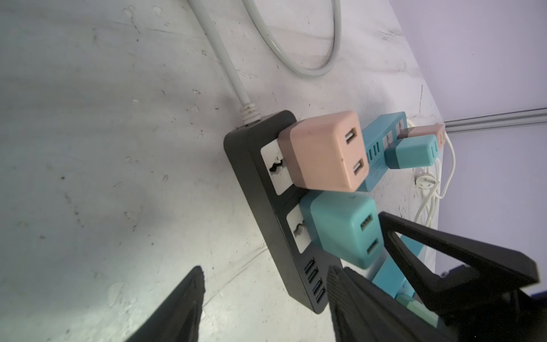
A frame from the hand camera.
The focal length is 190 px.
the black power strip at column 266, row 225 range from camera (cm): 14.7
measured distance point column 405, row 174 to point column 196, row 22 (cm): 43.2
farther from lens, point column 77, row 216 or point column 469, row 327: point column 469, row 327
